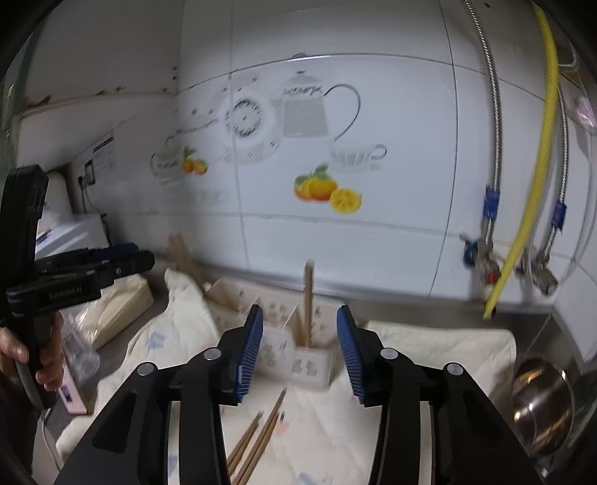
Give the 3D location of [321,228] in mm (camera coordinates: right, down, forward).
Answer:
(36, -38, 347)

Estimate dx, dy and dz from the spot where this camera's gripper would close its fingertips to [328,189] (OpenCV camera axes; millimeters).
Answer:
(42, -127, 187)

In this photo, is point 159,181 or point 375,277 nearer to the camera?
point 375,277

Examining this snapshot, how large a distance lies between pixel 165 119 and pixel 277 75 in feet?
0.81

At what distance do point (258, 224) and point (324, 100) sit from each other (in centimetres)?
22.4

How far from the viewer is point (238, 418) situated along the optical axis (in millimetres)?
268

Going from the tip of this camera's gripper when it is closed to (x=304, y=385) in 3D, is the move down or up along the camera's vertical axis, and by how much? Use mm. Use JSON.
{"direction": "down", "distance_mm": 166}

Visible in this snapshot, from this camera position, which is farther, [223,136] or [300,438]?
[223,136]

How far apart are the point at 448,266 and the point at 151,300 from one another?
0.66 meters

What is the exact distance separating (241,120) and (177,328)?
0.42m

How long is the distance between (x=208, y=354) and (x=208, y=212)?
1.226 ft

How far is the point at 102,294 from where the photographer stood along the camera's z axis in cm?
39.9

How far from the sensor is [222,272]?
0.43m

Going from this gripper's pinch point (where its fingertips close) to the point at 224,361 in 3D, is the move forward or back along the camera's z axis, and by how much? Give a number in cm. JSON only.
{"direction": "back", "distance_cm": 5.5}

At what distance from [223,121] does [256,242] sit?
0.22 m

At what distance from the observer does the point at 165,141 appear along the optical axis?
362 millimetres

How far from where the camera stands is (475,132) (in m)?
0.20

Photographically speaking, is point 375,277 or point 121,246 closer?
point 121,246

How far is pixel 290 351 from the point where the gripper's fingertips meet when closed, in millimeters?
172

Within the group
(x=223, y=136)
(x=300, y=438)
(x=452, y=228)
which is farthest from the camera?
(x=223, y=136)

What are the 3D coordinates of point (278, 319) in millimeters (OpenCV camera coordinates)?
(-29, 100, 338)

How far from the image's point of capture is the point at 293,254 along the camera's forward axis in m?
0.39

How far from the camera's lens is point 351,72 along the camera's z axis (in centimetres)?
22.7

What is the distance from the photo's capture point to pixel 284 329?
10.08 inches

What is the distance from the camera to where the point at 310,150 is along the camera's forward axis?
11.72 inches

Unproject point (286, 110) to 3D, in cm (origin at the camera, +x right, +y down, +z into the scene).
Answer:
(-1.6, -20.2, 28.0)

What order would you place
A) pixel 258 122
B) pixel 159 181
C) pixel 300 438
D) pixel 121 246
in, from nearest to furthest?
pixel 121 246 → pixel 300 438 → pixel 258 122 → pixel 159 181
